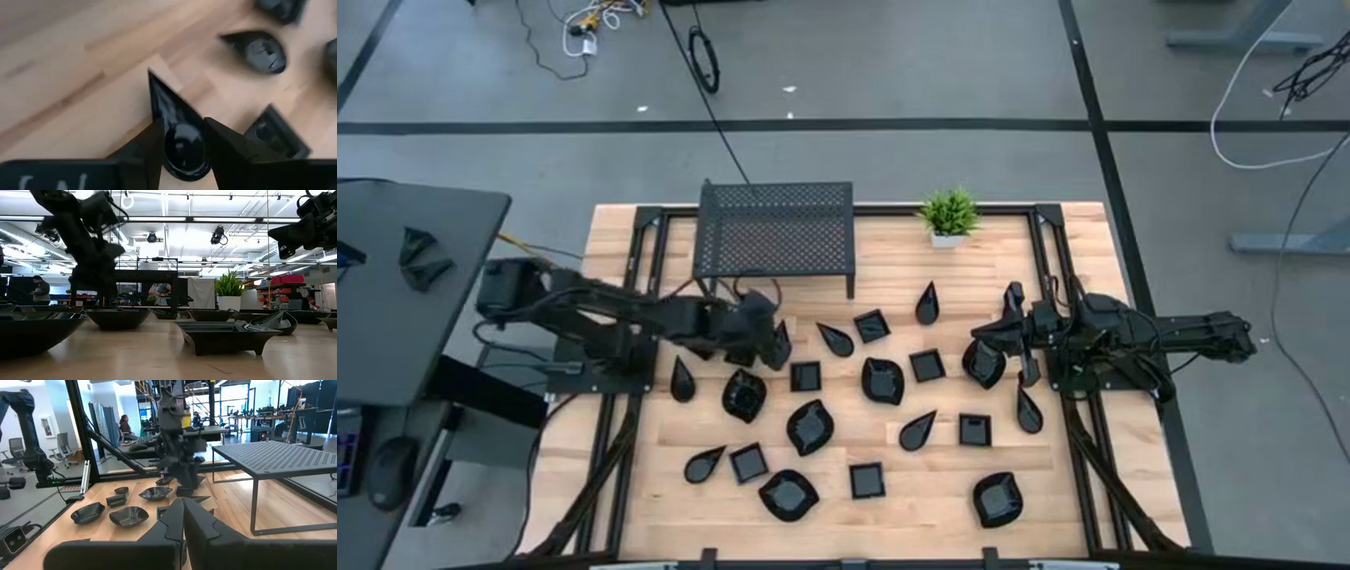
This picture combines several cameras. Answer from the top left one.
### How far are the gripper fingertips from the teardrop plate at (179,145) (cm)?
1.7

